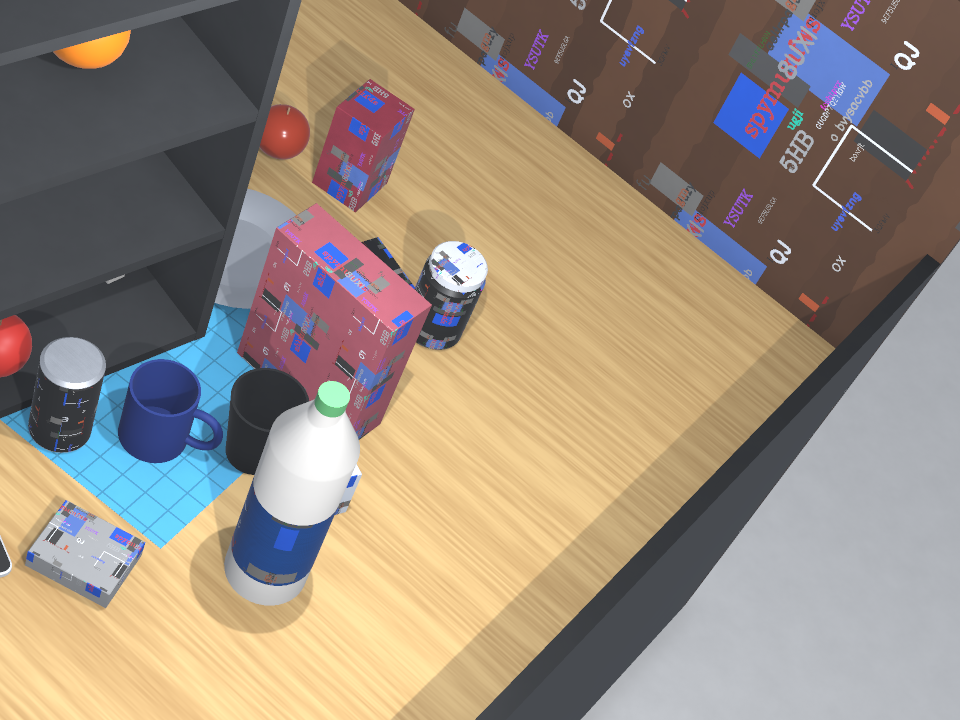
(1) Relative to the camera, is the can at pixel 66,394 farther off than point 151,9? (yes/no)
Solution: Yes
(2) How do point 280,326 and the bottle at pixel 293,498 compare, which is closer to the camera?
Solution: bottle at pixel 293,498
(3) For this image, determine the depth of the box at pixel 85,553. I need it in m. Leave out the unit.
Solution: 1.78
